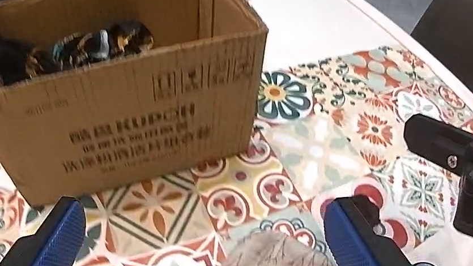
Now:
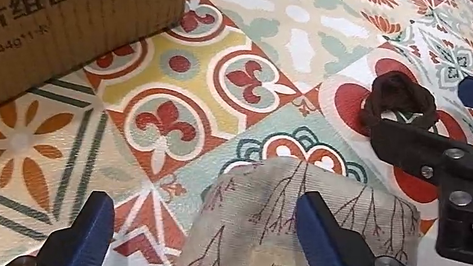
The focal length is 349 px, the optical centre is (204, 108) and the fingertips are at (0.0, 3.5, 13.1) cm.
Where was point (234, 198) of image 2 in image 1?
[249, 243]
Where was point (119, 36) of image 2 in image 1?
[212, 156]
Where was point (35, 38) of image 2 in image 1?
[171, 155]
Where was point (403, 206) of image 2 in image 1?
[329, 263]
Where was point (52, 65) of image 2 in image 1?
[175, 166]
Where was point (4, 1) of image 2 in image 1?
[161, 140]
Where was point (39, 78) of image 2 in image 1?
[166, 170]
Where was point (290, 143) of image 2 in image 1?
[287, 225]
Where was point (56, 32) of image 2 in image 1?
[182, 153]
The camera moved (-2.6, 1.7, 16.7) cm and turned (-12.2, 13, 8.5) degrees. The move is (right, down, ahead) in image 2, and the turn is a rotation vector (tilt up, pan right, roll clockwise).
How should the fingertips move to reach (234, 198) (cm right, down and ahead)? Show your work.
In image 1: (249, 243)
Lens distortion: too large to triangulate
Depth by eye ≈ 11.9 cm
Right of the camera = (x − centre x) × depth ÷ focal length = (234 − 204) × 11.9 ÷ 349 = 1.0 cm
Down from the camera = (y − centre y) × depth ÷ focal length = (198 − 108) × 11.9 ÷ 349 = 3.1 cm
Offset = (right, down, depth) − fingertips = (1.0, 3.1, 11.9) − (0.0, 3.5, 13.1) = (1.0, -0.4, -1.2) cm
Between the fingers? yes
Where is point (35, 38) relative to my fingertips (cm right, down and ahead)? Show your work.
In image 1: (171, 155)
Lens distortion: too large to triangulate
Depth by eye ≈ 13.8 cm
Right of the camera ≈ -7.4 cm
Down from the camera ≈ -3.1 cm
Offset = (right, down, depth) − fingertips = (-7.4, -3.1, 13.8) − (0.0, 3.5, 13.1) = (-7.4, -6.6, 0.7) cm
Between the fingers? no
